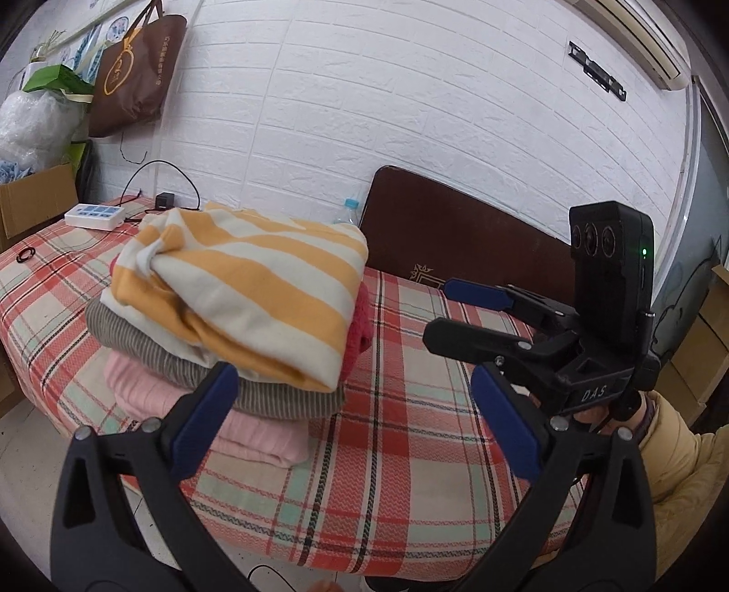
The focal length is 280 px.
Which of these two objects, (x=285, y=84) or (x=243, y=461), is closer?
(x=243, y=461)

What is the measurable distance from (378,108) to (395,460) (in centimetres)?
62.0

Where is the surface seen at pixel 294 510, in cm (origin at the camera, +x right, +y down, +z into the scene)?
(-5.6, 20.3, 19.1)

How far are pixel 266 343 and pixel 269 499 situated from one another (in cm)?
17.0

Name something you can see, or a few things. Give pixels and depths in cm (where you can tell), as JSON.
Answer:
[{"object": "plaid-covered bed", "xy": [401, 460], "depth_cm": 26.6}, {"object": "tan sleeve", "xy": [676, 455]}, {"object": "pink garment", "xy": [255, 432], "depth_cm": 20.7}, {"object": "grey-brown striped garment", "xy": [151, 350], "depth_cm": 17.8}, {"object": "yellow-and-white striped sweater", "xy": [255, 291], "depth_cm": 16.0}]

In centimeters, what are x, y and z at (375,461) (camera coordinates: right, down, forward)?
(2.2, 18.8, 25.9)

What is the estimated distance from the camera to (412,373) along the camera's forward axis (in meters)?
0.395

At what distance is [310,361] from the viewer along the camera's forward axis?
0.157 metres

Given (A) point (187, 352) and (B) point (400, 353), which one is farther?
(B) point (400, 353)

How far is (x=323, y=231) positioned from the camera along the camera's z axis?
9.75 inches

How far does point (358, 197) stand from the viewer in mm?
602

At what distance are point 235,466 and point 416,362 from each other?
0.982 ft

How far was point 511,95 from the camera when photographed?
1.466 ft

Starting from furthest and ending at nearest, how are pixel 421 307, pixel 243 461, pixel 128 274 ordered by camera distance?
pixel 421 307
pixel 243 461
pixel 128 274

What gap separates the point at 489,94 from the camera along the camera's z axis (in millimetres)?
456

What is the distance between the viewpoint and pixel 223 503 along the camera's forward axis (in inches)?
6.86

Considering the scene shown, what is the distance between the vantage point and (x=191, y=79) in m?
0.480

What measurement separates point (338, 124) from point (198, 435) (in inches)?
23.88
